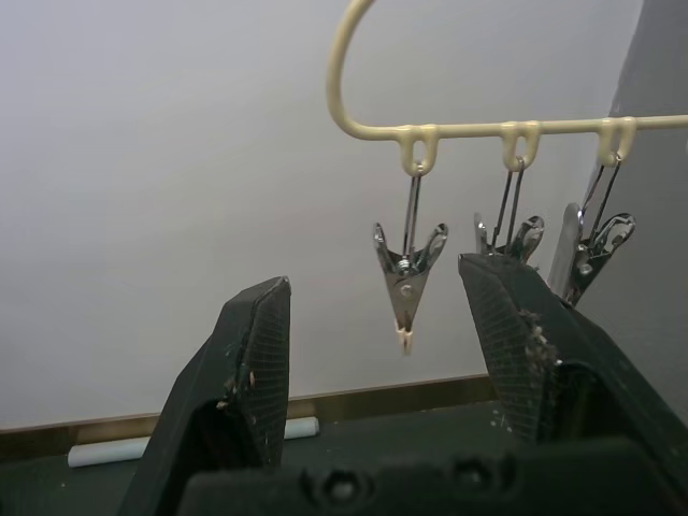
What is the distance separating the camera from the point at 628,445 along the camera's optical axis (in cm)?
5.3

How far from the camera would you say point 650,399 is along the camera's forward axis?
0.204 ft

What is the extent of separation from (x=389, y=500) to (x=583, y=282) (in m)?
0.296

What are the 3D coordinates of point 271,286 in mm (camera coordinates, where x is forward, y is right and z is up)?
(96, -17, -7)

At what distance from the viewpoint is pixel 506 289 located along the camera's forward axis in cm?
7.7

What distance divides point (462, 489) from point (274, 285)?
6.0 centimetres

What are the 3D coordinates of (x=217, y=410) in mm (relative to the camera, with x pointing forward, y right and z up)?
(63, -20, -23)

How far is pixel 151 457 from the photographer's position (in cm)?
6.0

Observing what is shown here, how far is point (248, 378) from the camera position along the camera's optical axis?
6.9 cm

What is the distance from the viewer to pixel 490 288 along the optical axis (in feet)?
0.278

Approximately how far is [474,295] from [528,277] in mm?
19

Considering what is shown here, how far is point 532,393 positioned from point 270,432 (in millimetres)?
46

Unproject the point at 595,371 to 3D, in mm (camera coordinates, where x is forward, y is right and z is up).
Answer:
(63, 36, -17)

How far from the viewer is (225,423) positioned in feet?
0.213

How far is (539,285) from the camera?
3.07 inches

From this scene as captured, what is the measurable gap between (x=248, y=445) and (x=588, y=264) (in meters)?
0.290

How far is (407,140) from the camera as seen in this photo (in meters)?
0.246
